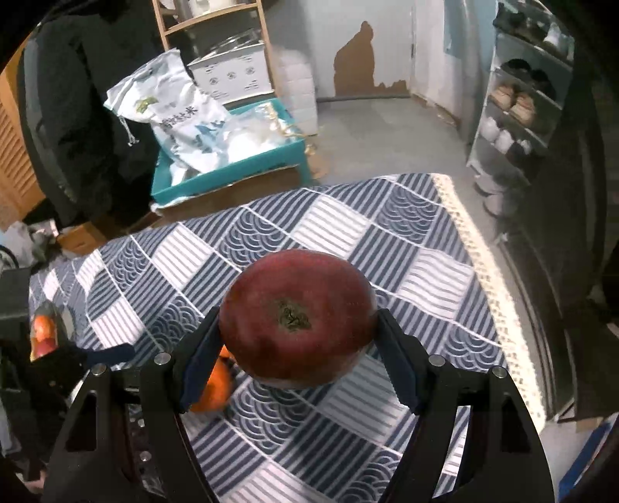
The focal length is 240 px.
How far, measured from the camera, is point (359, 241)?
28.7cm

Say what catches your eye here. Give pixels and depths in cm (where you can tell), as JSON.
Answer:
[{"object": "orange", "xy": [215, 381], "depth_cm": 19.4}, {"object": "shoe rack", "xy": [515, 105]}, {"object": "dark red apple", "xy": [296, 317], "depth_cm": 9.0}]

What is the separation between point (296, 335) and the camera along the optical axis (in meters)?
0.09

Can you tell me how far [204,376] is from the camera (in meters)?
0.08

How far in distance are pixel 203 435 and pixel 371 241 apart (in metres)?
0.30

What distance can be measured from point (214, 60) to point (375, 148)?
800 mm

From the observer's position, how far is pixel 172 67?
1.286ft

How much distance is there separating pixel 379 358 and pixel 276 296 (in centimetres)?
17.3

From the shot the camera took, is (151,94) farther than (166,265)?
Yes

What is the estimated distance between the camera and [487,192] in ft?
2.38

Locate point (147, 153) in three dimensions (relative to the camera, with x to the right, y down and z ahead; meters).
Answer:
(-0.403, -0.257, 0.501)

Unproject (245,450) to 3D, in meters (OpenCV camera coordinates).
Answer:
(-0.053, 0.196, 0.168)

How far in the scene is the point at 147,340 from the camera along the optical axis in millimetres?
248

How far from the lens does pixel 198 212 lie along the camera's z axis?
50.3 centimetres

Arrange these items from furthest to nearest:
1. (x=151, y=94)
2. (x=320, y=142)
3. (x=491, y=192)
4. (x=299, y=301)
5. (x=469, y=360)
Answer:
(x=320, y=142), (x=491, y=192), (x=151, y=94), (x=469, y=360), (x=299, y=301)

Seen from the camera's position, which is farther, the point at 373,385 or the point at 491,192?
the point at 491,192

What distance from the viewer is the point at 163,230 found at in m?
0.32

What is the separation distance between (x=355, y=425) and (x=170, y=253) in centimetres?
31.3
